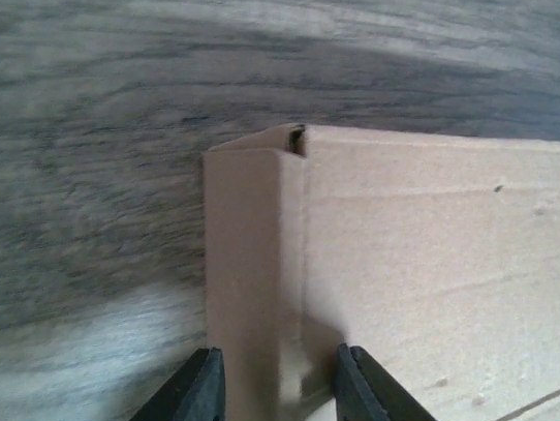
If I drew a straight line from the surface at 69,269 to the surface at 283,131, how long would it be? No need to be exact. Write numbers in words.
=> seven centimetres
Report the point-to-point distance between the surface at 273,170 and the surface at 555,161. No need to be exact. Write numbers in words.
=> ten centimetres
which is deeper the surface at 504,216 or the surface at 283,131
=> the surface at 504,216
